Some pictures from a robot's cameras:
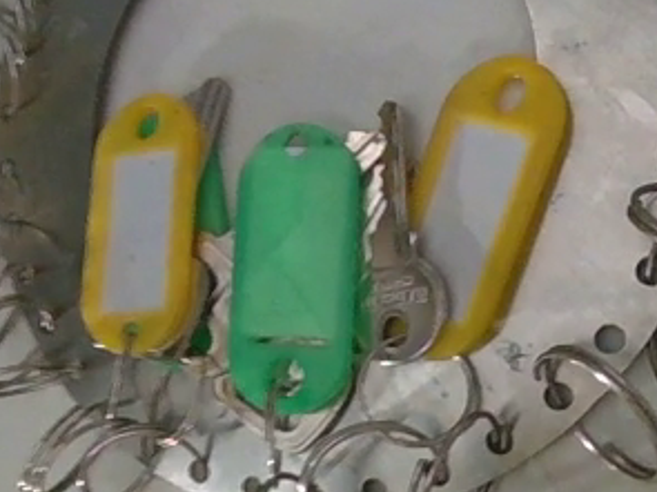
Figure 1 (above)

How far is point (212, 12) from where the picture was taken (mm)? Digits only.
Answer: 165
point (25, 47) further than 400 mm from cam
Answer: no
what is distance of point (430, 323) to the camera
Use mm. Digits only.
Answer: 134
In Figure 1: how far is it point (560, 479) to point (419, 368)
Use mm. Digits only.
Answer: 28
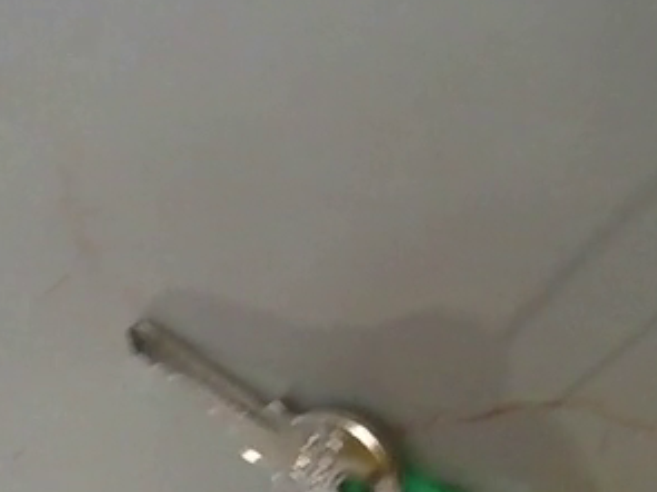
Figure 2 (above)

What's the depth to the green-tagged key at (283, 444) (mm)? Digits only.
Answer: 114
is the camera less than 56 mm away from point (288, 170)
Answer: no
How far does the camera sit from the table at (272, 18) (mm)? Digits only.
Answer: 101
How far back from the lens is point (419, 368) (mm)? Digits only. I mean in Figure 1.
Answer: 142
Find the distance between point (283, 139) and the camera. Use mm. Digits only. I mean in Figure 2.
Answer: 104
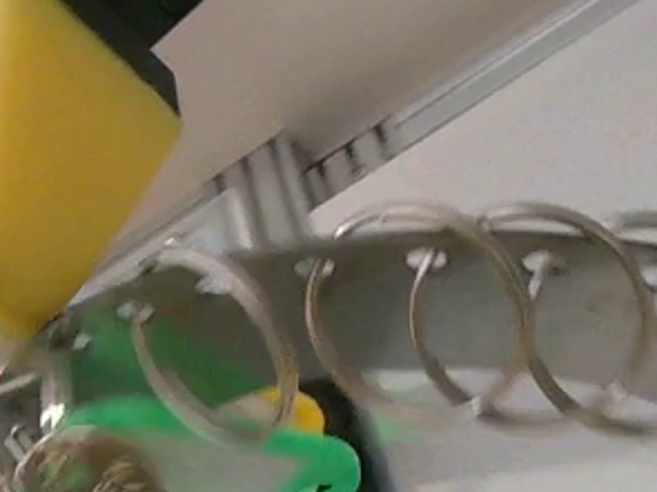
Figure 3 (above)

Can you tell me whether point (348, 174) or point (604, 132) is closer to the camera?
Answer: point (604, 132)
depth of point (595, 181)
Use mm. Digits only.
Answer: 573
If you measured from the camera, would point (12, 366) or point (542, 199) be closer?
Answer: point (12, 366)
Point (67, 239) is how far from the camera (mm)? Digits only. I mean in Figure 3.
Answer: 101
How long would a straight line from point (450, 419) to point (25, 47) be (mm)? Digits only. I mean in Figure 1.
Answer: 115
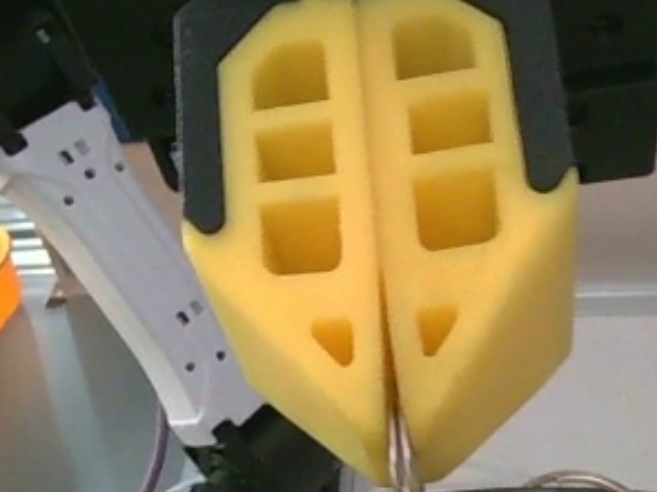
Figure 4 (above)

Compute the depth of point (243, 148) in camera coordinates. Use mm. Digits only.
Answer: 116
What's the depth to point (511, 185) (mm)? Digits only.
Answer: 108
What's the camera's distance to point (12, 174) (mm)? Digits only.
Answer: 442
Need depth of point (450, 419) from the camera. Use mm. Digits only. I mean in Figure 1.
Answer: 139
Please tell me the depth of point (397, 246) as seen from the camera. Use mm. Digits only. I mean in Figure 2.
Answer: 102
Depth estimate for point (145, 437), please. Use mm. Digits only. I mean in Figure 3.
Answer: 109
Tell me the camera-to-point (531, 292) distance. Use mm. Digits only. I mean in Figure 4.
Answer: 106
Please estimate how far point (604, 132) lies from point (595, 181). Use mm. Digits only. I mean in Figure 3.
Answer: 40
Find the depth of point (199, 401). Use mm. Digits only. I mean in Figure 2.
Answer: 117
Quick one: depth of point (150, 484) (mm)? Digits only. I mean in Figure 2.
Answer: 124
